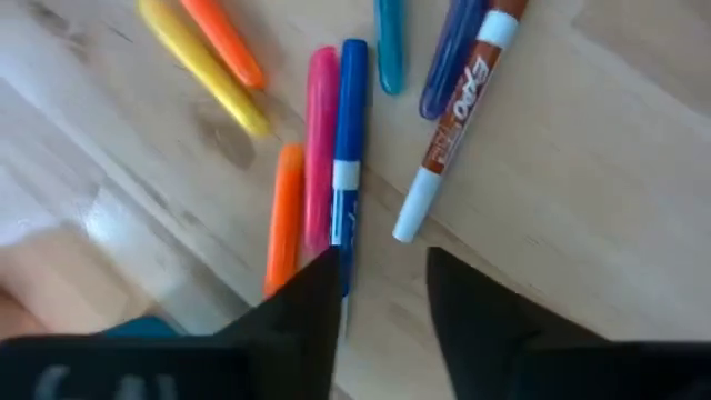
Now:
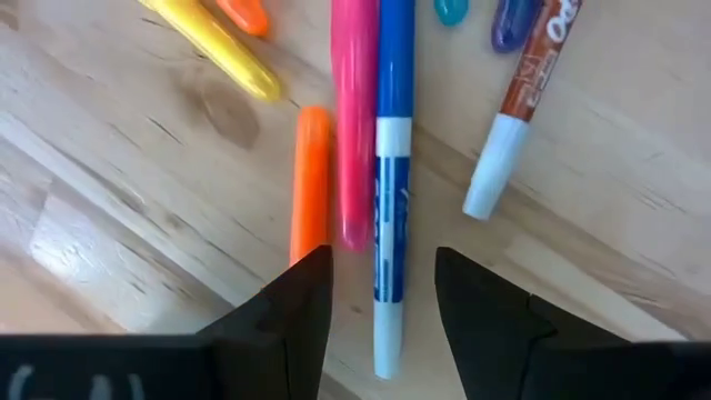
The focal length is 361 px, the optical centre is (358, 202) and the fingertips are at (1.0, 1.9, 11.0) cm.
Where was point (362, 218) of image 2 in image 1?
[321, 231]
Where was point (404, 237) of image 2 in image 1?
[350, 247]
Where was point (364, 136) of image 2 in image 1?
[325, 171]
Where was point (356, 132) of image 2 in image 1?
[319, 168]
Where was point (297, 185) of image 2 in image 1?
[276, 201]
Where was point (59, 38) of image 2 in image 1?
[114, 72]
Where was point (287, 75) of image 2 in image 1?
[275, 117]
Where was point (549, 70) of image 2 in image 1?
[455, 138]
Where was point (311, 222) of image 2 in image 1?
[285, 230]
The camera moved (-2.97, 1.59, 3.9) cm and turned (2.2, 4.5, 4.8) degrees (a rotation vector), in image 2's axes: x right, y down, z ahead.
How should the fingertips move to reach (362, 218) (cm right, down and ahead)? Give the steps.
Match in image 1: (321, 231)
Lens distortion: small
With the camera's turn undone = (321, 231) rotated by (-2.2, -4.5, -4.8) degrees = (295, 250)
Shift in x = 295 − 362 = -67 px
Pixels from centre = 295 − 358 = -63 px
Depth = (focal length × move right − pixels from centre × move ahead) ÷ shift = (361 × (-2.97) − (-63) × 3.9) ÷ (-67) = (-1072.17 − (-245.7)) ÷ (-67) = -826.47 ÷ (-67) = 12.3 cm
Right of the camera = (x − centre x) × depth ÷ focal length = (362 − 358) × 12.3 ÷ 361 = 0.1 cm
Down from the camera = (y − centre y) × depth ÷ focal length = (218 − 202) × 12.3 ÷ 361 = 0.5 cm
From the fingertips = (right, down, depth) − fingertips = (0.1, 0.5, 12.3) − (1.0, 1.9, 11.0) = (-0.9, -1.4, 1.3) cm
Between the fingers? no
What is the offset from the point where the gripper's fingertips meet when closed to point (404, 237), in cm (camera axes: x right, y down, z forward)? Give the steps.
Match in image 1: (350, 247)
Lens distortion: small
With the camera's turn undone = (350, 247) rotated by (-2.2, -4.5, -4.8) degrees = (326, 263)
Shift in x = 326 − 404 = -78 px
Pixels from centre = 326 − 358 = -32 px
Depth = (focal length × move right − pixels from centre × move ahead) ÷ shift = (361 × (-2.97) − (-32) × 3.9) ÷ (-78) = (-1072.17 − (-124.8)) ÷ (-78) = -947.37 ÷ (-78) = 12.1 cm
Right of the camera = (x − centre x) × depth ÷ focal length = (404 − 358) × 12.1 ÷ 361 = 1.5 cm
Down from the camera = (y − centre y) × depth ÷ focal length = (237 − 202) × 12.1 ÷ 361 = 1.2 cm
From the fingertips = (right, down, depth) − fingertips = (1.5, 1.2, 12.1) − (1.0, 1.9, 11.0) = (0.5, -0.7, 1.1) cm
Between the fingers? maybe
